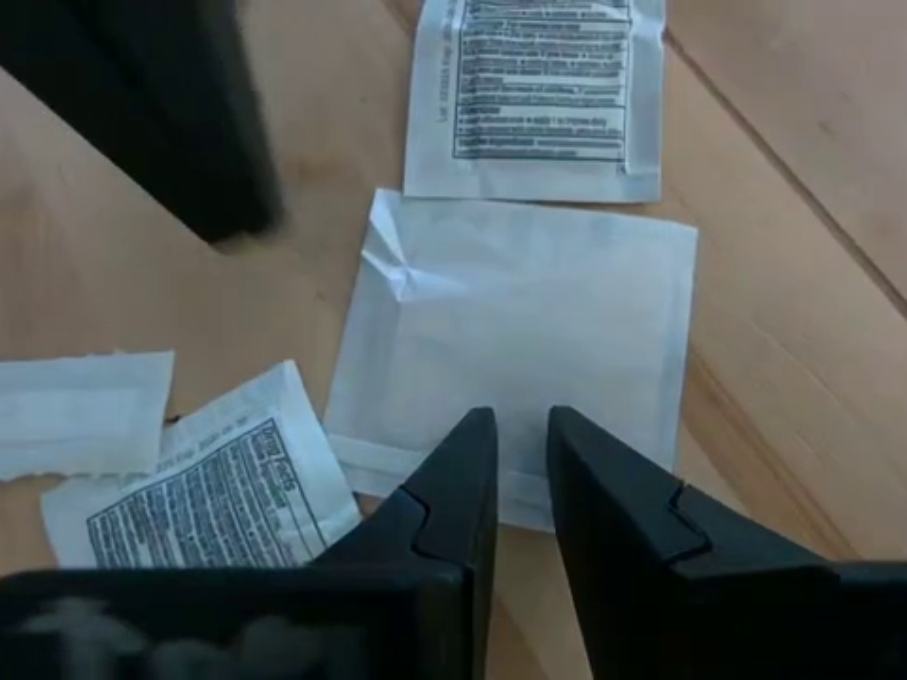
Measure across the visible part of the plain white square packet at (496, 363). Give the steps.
Real span ≈ 6.4 cm
Endpoints: (341, 346), (682, 384)
Span in pixels = √((682 - 341)² + (384 - 346)²) = 343 px
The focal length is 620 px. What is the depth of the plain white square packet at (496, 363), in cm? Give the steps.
Distance = focal length · real span / span in pixels = 620 · 6.4 / 343 = 11.6 cm
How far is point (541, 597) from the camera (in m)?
0.105
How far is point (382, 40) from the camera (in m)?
0.134
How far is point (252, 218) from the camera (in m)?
0.080
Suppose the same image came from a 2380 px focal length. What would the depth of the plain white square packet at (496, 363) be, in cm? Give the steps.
Distance = focal length · real span / span in pixels = 2380 · 6.4 / 343 = 44.4 cm
